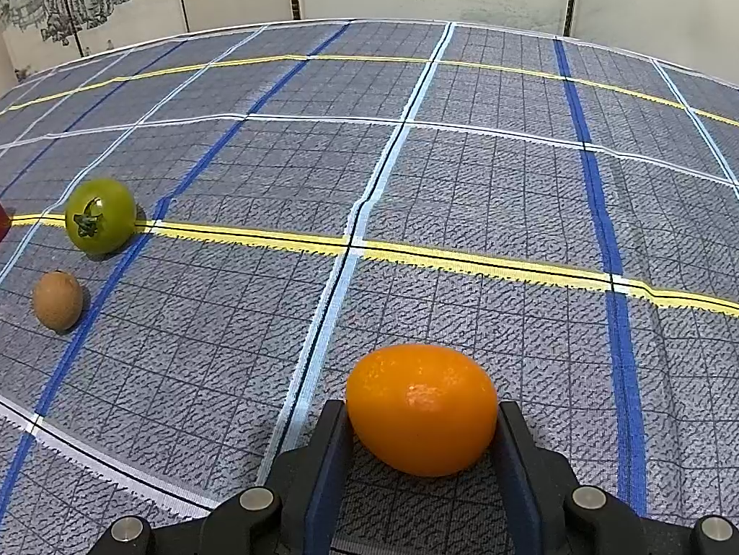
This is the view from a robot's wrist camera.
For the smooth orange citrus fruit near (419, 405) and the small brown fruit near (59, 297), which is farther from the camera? the small brown fruit
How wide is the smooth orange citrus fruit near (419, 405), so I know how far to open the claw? 37 millimeters
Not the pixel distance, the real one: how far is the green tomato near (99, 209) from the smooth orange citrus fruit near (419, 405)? 165 millimeters
